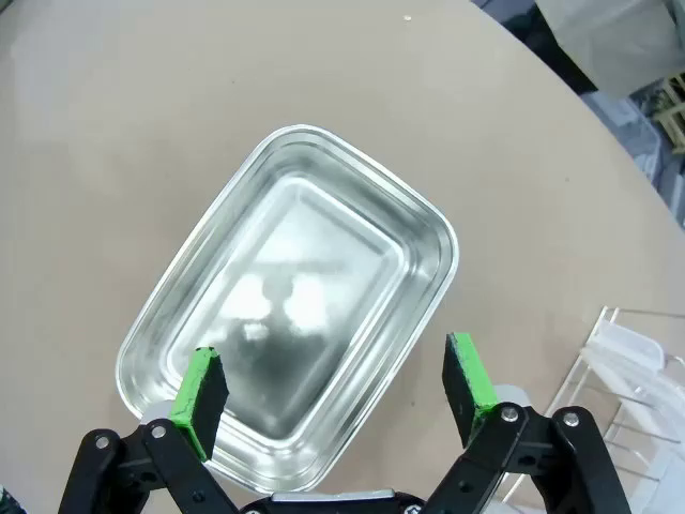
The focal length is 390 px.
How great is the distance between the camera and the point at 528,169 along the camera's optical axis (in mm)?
290

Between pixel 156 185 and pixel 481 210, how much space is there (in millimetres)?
232

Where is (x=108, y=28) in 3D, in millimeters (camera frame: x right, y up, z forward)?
(-191, 193, 236)

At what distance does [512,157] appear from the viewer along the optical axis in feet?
0.943

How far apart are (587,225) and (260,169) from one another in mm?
276

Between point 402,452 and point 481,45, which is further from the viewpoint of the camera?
point 481,45

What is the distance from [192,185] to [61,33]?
204 millimetres

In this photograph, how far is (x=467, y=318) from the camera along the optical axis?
271 millimetres

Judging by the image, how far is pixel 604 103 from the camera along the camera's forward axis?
4.318 ft

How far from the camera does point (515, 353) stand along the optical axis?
0.277 meters

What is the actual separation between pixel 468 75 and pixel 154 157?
251 millimetres

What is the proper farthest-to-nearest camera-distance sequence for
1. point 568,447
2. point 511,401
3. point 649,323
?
point 649,323 → point 511,401 → point 568,447

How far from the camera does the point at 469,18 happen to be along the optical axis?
29.3 centimetres

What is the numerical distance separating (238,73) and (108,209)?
0.435 ft

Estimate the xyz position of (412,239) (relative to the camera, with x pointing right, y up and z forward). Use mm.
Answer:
(47, 17, 257)

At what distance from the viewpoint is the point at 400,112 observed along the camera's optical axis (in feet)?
0.894

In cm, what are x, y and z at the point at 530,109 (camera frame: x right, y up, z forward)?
(16.4, 13.5, 29.6)

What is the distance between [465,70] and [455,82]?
1.9 cm

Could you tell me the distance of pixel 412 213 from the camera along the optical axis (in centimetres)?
23.4

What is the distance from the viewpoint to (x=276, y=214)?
0.251 meters

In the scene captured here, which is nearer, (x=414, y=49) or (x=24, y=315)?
(x=24, y=315)

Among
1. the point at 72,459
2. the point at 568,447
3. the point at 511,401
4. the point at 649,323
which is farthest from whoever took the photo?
the point at 649,323
